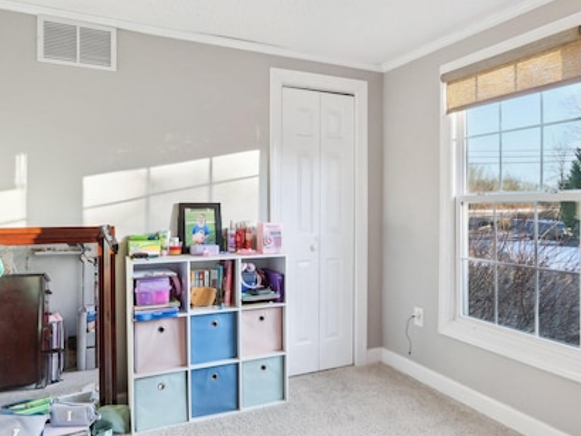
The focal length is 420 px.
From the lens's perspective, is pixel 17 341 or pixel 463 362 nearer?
pixel 17 341

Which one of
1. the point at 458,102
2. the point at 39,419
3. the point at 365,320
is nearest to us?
the point at 39,419

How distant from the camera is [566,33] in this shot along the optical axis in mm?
2137

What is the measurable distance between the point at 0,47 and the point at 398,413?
10.4 ft

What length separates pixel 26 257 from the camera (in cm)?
232

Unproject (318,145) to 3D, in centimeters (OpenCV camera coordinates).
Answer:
(22, -56, 322)

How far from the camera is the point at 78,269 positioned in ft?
8.00

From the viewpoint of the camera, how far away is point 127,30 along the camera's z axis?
257 cm

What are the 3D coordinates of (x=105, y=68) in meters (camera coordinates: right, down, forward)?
(-1.14, -0.92, 2.52)

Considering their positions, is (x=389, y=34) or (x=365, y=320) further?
(x=365, y=320)

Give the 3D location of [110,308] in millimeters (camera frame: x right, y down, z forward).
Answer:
(-1090, 546, 2522)

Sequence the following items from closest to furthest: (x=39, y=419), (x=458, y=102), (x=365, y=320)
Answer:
(x=39, y=419) < (x=458, y=102) < (x=365, y=320)

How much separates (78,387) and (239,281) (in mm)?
1107

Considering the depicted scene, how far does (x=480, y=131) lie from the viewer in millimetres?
2711

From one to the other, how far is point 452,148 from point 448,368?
4.88 ft

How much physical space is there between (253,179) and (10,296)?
5.31ft

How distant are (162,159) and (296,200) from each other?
1020 mm

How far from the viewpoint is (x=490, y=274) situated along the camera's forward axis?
2680mm

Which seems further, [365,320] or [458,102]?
[365,320]

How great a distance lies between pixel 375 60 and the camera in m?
3.28

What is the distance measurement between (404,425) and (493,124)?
190cm

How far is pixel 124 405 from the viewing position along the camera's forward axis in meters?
2.54

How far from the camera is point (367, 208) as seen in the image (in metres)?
3.40
